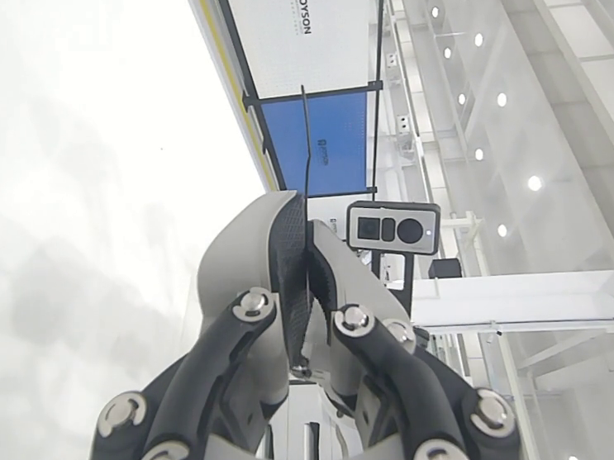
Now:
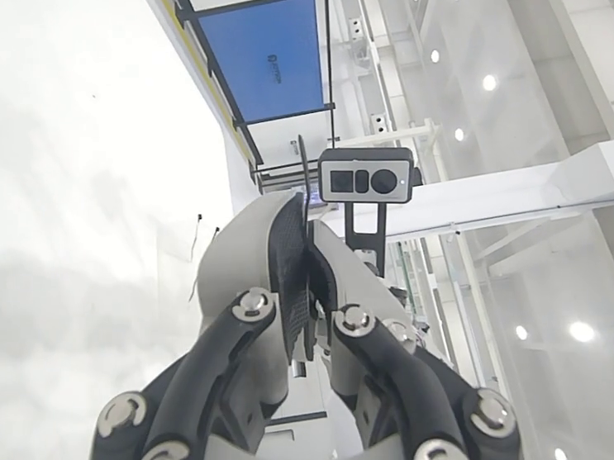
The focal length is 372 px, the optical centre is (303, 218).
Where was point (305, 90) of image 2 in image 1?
[349, 173]
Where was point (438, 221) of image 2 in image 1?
[477, 317]
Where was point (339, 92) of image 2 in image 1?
[382, 179]
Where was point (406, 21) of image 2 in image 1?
[451, 121]
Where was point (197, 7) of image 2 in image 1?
[261, 95]
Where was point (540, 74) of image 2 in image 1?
[590, 181]
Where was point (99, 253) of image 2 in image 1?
[137, 279]
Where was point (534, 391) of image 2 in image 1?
out of view
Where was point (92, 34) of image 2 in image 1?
[171, 93]
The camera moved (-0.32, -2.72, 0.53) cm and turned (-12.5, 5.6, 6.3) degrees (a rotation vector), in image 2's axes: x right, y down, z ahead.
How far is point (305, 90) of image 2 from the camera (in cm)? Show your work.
In image 1: (349, 173)
Lens distortion: small
Corrected for the turn = (349, 173) rotated by (12.5, -5.6, -6.3) degrees = (304, 85)
Parallax in y = 85 − 90 = -5 px, too small to triangulate
Depth by eye ≈ 295.7 cm
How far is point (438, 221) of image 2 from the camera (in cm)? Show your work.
In image 1: (477, 317)
Lens distortion: small
Corrected for the turn = (477, 317) rotated by (12.5, -5.6, -6.3) degrees = (435, 215)
Parallax in y = 215 − 221 = -6 px, too small to triangulate
Depth by eye ≈ 362.7 cm
